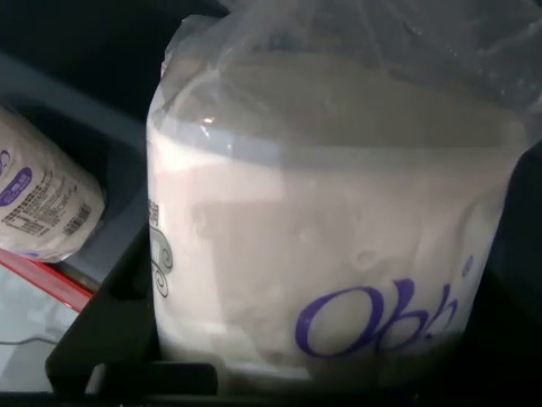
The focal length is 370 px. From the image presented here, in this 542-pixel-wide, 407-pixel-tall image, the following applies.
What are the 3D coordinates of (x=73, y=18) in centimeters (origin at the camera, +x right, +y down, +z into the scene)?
(-21.5, -20.1, 39.8)

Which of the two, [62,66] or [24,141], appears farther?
[62,66]

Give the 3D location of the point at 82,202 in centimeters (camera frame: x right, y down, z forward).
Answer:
(-13.8, 0.0, 26.8)

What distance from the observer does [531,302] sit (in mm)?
301

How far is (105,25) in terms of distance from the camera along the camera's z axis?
39.6 cm

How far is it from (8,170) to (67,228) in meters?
0.079

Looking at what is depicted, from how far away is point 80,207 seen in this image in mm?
267

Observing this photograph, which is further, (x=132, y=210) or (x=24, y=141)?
(x=132, y=210)

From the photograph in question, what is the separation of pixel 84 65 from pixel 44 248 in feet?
0.694

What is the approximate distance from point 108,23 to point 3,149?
27.6cm

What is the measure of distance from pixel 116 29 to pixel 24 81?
0.108 metres

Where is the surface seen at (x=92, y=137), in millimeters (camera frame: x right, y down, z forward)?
(-166, -61, 339)

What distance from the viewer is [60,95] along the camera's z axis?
1.173 feet

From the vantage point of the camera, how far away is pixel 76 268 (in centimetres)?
28.5

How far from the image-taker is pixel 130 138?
33.9cm

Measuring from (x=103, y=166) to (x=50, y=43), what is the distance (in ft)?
0.556

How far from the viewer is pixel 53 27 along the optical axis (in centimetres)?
39.2

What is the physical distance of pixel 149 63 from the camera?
1.241ft

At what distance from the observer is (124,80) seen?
14.47 inches

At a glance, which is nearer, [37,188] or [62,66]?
[37,188]

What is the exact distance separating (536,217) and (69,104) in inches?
17.25
